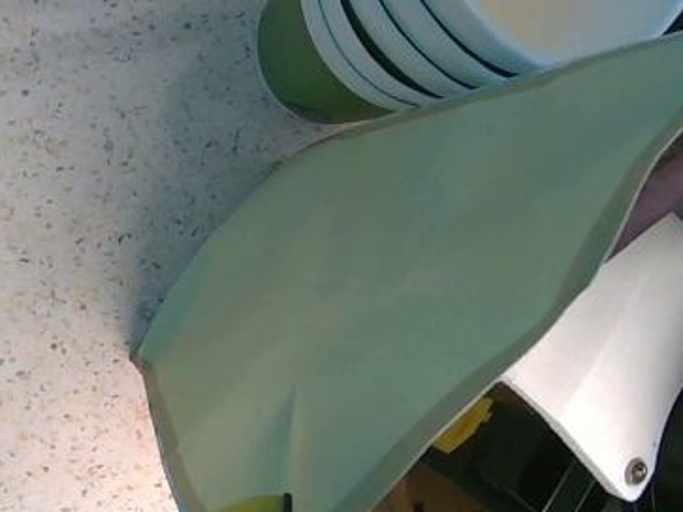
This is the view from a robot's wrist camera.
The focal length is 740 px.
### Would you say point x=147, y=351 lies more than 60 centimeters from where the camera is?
no

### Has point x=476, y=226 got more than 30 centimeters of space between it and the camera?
no

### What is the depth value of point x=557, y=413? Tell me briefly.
Around 15.2 centimeters.

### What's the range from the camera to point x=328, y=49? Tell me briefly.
Looks like 22.9 centimeters.

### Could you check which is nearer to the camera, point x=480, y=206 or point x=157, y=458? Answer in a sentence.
Pretty sure it's point x=480, y=206.

